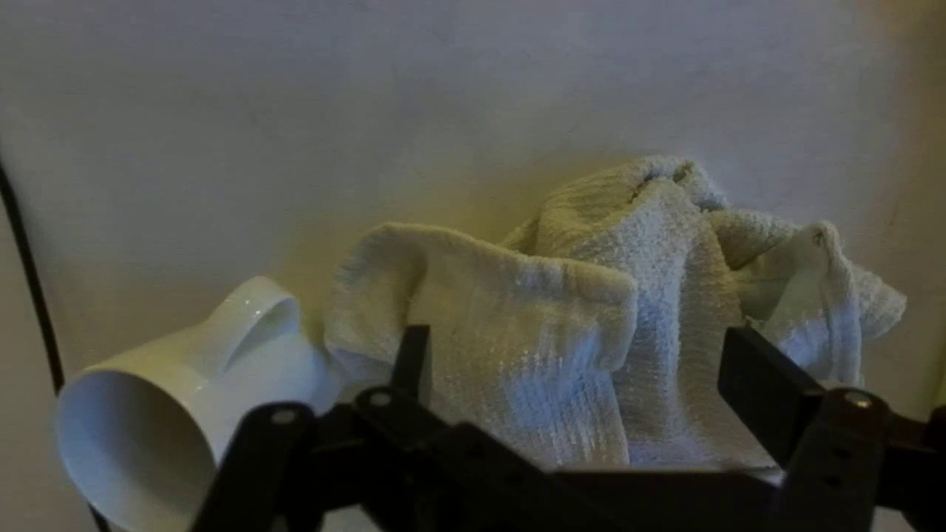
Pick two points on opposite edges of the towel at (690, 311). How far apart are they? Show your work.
Physical size ≈ 25.4 cm
Edges: (328, 310), (902, 312)
Size in pixels = √((902 − 328)² + (312 − 310)²) = 574 px
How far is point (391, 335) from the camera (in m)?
0.27
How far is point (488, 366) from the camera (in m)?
0.23
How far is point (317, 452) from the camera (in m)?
0.11
